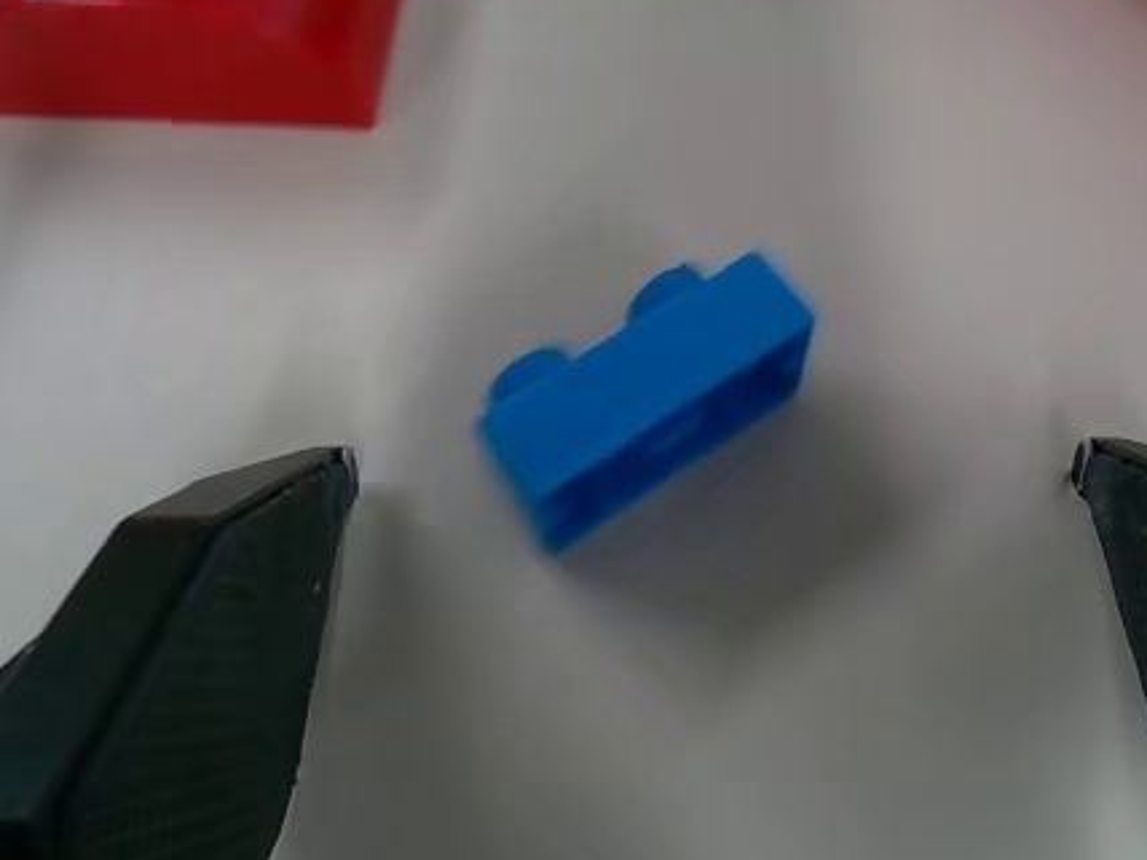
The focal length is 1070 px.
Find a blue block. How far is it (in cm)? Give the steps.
Position in the image: (647, 397)
Opposite edges: (503, 480), (793, 286)
Size in pixels = sqrt((793 - 503)^2 + (480 - 286)^2) = 349 px
True size: about 3.1 cm
Depth = focal length * true size / size in pixels = 1070 * 3.1 / 349 = 9.5 cm
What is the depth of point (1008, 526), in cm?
10.4
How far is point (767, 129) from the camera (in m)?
0.125
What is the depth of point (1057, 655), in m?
0.099
